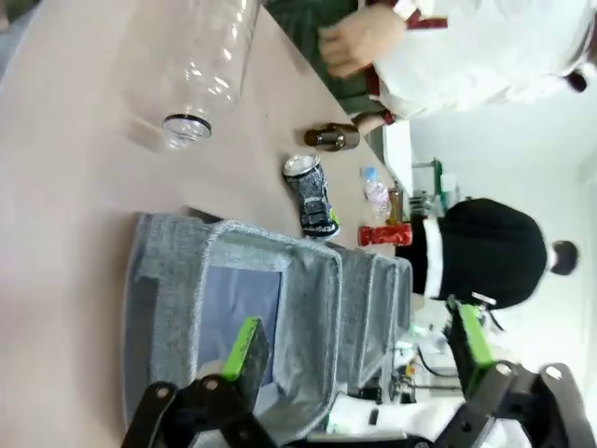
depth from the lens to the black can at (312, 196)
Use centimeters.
About 48.2 cm.
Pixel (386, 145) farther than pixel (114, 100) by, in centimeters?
Pixel (386, 145) is farther by 92.1 cm.
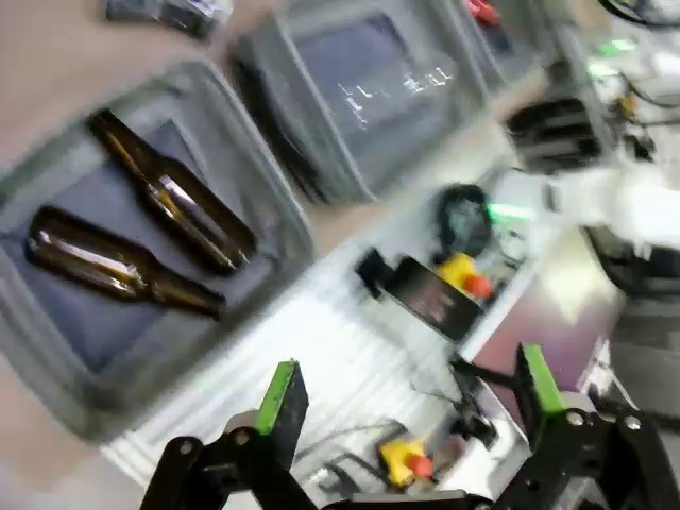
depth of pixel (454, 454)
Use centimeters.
About 78.6 cm.
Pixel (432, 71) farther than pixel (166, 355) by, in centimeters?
Pixel (432, 71) is farther by 15.0 cm.
